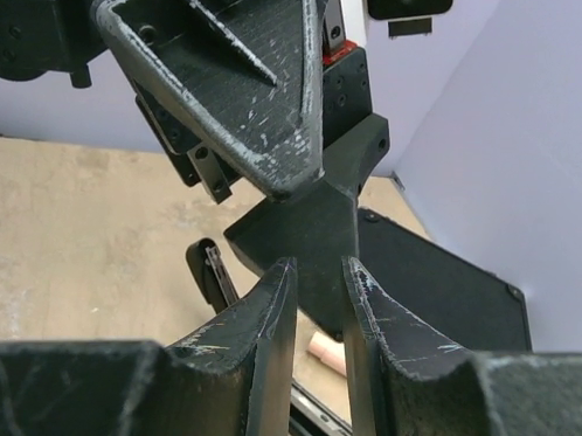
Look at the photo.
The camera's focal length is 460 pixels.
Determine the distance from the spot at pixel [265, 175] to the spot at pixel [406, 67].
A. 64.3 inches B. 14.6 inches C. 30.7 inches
C

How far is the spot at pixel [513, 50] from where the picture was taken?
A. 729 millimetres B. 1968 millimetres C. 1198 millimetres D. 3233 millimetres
A

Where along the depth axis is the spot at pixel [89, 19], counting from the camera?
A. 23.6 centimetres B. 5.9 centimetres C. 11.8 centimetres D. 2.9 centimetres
A

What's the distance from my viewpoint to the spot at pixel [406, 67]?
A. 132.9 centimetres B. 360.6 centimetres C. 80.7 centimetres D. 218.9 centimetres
C

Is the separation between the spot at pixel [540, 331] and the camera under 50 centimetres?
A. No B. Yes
A

